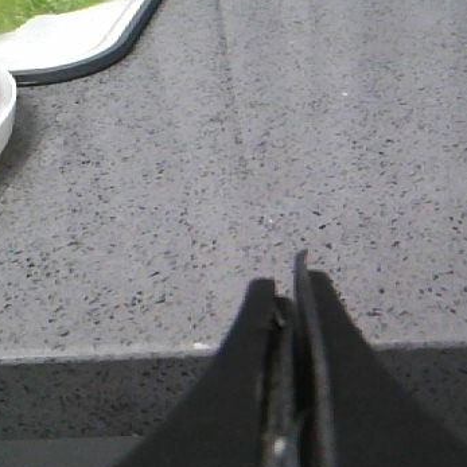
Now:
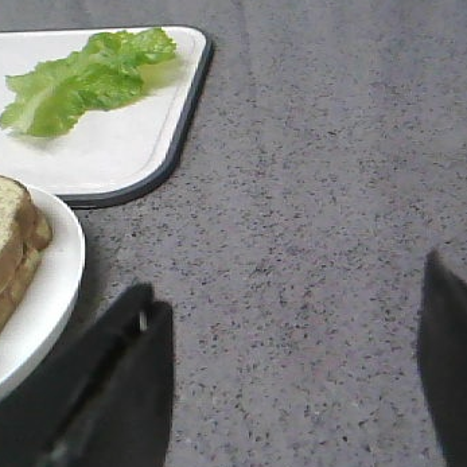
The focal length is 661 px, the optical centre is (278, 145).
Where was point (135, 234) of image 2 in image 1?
[78, 102]
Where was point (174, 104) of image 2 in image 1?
[130, 6]
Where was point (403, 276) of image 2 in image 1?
[372, 116]
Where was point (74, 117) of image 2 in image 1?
[22, 18]
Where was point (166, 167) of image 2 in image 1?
[117, 47]
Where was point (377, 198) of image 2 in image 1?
[345, 63]
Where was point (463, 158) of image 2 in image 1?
[437, 31]
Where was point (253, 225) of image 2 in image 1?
[209, 89]
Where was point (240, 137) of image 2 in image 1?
[200, 30]
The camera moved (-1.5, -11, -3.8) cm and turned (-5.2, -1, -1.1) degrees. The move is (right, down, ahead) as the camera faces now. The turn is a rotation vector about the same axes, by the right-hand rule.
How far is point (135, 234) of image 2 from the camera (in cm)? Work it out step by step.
Same point in image 1: (78, 102)
Lens distortion: small
With the camera's turn undone = (78, 102) rotated by (5.2, 1, 1.1) degrees = (90, 38)
Parallax in y = 38 - 234 = -196 px
Pixels from centre = 38 - 145 = -107 px
Depth = (focal length * move down - pixels from centre * move ahead) / parallax = (661 * (-11) - (-107) * (-3.8)) / (-196) = (-7271 - 406.6) / (-196) = -7677.6 / (-196) = 39.2 cm
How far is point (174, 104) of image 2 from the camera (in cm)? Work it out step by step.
Same point in image 1: (130, 6)
Lens distortion: small
With the camera's turn undone = (130, 6) rotated by (5.2, 1, 1.1) degrees = (142, -60)
Parallax in y = -60 - 104 = -164 px
Pixels from centre = -60 - 145 = -205 px
Depth = (focal length * move down - pixels from centre * move ahead) / parallax = (661 * (-11) - (-205) * (-3.8)) / (-164) = (-7271 - 779) / (-164) = -8050 / (-164) = 49.1 cm
